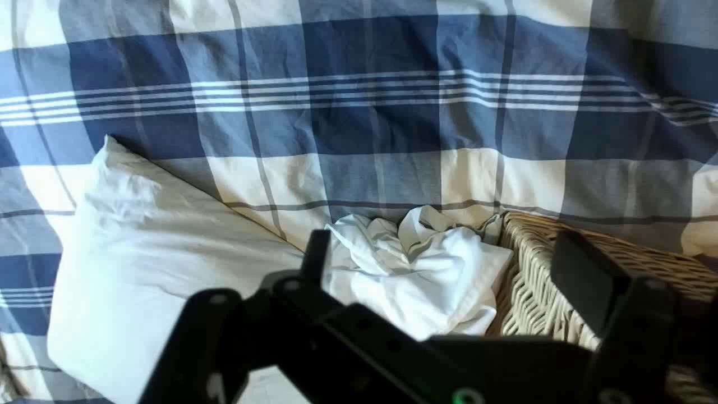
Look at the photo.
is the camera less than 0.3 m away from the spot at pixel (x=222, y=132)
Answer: no
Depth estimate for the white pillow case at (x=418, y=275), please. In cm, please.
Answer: 50.5 cm
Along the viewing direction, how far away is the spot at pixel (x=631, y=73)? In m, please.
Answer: 0.424 m
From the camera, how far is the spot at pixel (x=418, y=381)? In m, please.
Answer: 0.073 m
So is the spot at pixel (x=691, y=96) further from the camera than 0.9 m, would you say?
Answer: no
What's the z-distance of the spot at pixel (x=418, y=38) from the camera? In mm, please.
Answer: 457 mm
